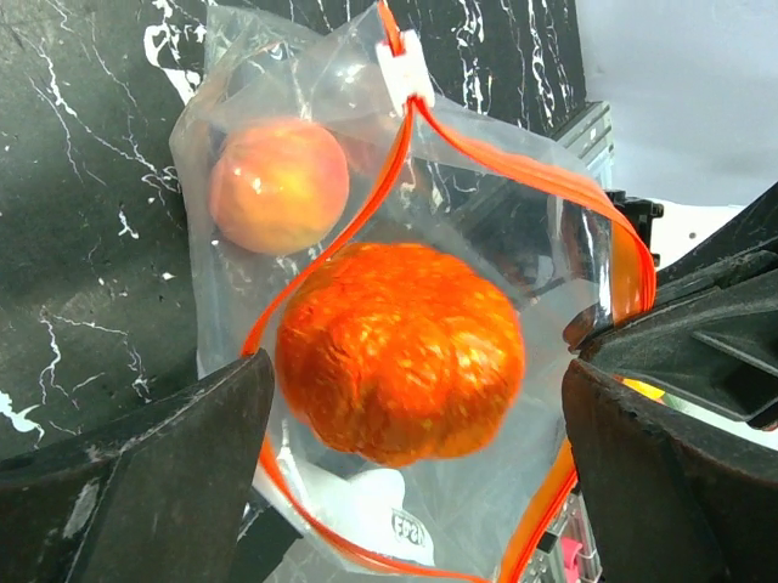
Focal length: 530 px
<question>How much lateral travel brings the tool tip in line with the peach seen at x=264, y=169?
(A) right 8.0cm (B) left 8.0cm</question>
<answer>B</answer>
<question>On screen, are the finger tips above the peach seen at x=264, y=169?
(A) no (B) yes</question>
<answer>A</answer>
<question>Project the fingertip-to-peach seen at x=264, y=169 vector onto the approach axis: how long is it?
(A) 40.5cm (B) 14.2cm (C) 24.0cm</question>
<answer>B</answer>
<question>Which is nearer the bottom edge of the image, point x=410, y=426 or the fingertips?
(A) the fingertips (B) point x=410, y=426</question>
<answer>B</answer>
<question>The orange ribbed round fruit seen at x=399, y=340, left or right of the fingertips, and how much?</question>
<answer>left 0.4cm</answer>
